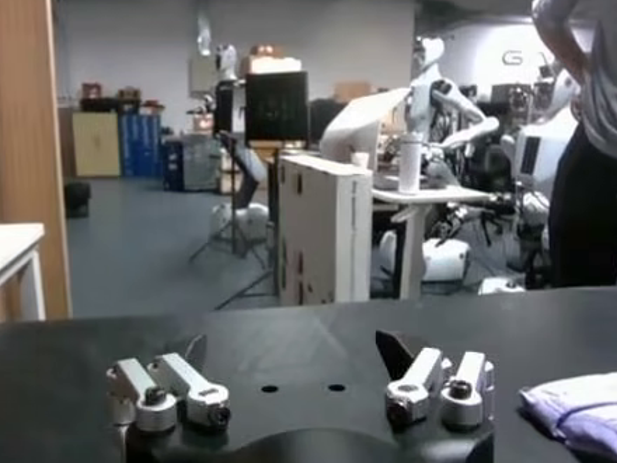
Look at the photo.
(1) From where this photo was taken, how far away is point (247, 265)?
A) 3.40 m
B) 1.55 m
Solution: A
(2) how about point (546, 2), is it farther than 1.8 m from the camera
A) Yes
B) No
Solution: B
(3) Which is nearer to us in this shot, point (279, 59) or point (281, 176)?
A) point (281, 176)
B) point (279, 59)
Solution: A
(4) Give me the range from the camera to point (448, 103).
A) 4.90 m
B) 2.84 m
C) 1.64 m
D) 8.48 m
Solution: B
